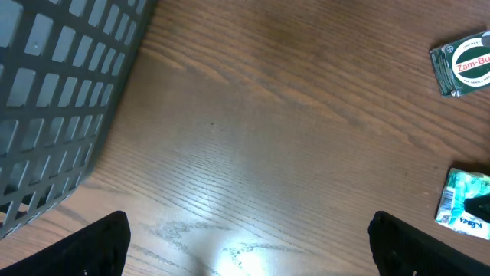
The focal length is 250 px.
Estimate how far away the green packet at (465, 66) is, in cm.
29.4
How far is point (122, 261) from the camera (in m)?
0.092
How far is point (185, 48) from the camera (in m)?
0.319
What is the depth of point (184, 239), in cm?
34.1
